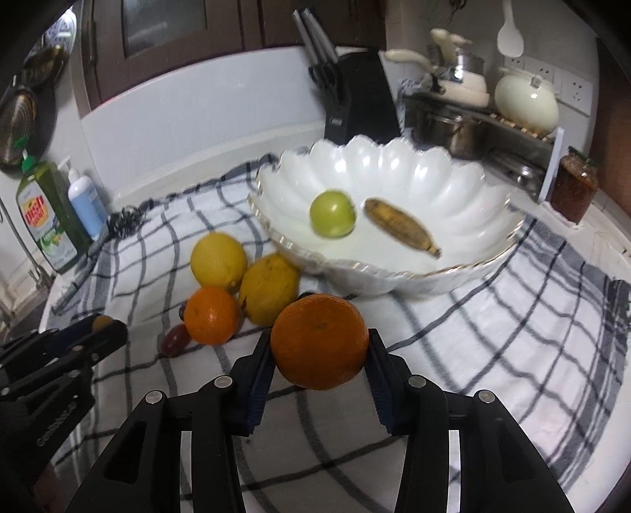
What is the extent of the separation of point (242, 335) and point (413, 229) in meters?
0.186

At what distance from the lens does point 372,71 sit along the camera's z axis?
0.344 m

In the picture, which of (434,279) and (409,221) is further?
(409,221)

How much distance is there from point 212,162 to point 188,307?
1.240 feet

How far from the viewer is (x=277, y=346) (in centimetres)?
10.0

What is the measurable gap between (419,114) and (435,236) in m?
0.409

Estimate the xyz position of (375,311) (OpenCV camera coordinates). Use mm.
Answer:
(47, 33, 199)

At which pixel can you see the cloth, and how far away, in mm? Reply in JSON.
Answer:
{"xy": [513, 316], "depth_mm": 176}

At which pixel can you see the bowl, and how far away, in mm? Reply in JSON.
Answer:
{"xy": [394, 166], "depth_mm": 321}

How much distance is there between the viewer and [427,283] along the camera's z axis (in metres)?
0.142

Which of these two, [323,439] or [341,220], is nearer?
[323,439]

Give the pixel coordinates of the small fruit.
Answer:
[101,322]

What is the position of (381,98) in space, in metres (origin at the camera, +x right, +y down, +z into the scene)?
(0.126, -0.351, 0.393)

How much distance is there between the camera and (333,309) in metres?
0.104

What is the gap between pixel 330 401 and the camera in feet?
0.492

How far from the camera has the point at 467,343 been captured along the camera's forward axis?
16.7 centimetres

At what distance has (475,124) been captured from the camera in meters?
0.384

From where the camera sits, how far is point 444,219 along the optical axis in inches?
10.73

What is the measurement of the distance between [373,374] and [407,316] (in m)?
0.114

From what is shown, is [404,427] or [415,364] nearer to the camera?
[404,427]
